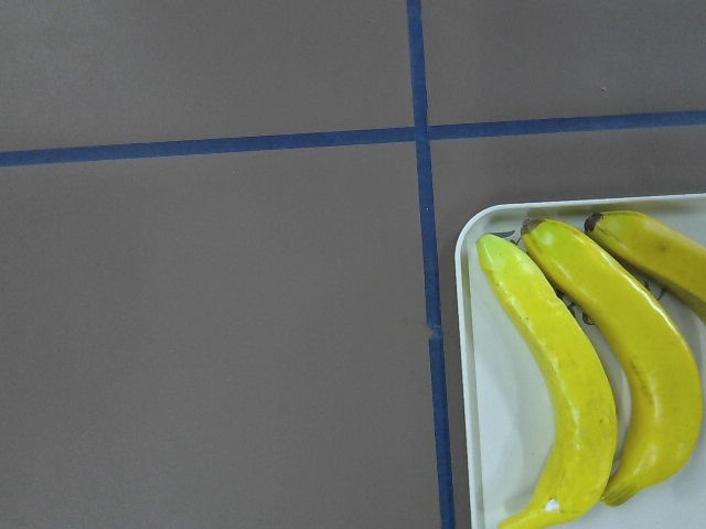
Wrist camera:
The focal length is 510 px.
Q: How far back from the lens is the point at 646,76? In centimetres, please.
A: 35.7 centimetres
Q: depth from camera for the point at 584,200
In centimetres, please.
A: 34.8 centimetres
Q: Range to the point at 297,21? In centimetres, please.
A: 35.7 centimetres
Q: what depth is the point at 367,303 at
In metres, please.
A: 0.355 metres
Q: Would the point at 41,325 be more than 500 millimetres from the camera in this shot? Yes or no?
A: No
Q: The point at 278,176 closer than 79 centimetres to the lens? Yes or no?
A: Yes
